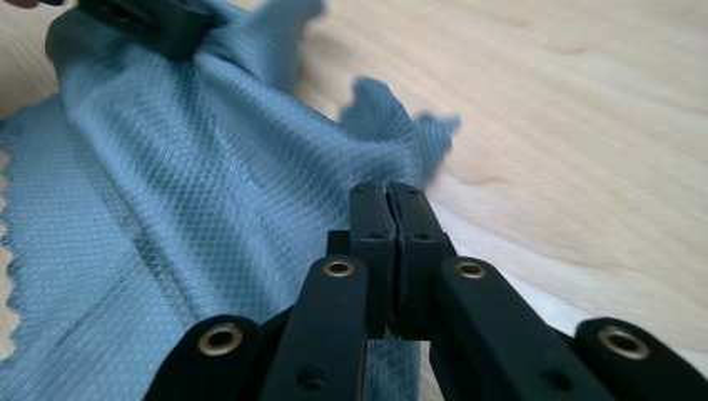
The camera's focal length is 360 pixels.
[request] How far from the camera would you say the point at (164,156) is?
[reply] Roughly 14.5 cm.
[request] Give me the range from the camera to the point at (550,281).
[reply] It's about 12.8 cm away.
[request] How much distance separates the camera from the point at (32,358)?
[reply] Maybe 11.8 cm.
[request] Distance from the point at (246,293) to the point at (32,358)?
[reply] Roughly 7.8 cm in a straight line.
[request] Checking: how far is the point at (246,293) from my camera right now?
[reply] About 10.8 cm from the camera.
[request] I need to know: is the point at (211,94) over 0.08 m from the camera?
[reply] Yep
